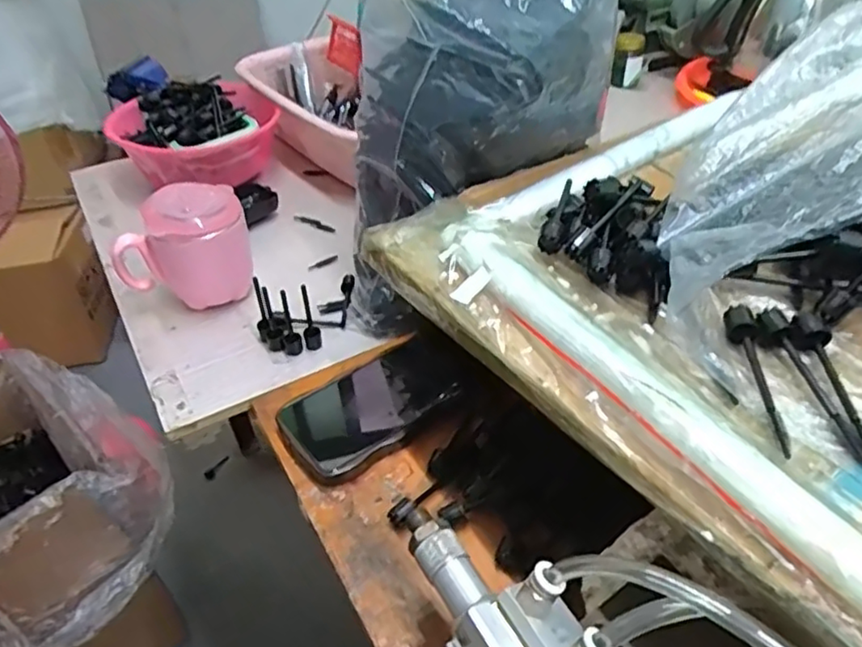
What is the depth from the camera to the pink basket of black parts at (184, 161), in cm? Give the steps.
Edge pixels: (111, 141), (277, 107)
Real size across the view ≈ 19.2 cm
Apparent size = √((277 − 111)² + (141 − 107)²) = 169 px
Focal length ≈ 630 px
Distance = focal length × real size ÷ apparent size = 630 × 19.2 ÷ 169 = 71.6 cm
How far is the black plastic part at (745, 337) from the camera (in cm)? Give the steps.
Edge pixels: (742, 304), (785, 457)
Real size across the view ≈ 7.4 cm
Apparent size = √((785 − 742)² + (457 − 304)²) = 159 px
Distance = focal length × real size ÷ apparent size = 630 × 7.4 ÷ 159 = 29.3 cm
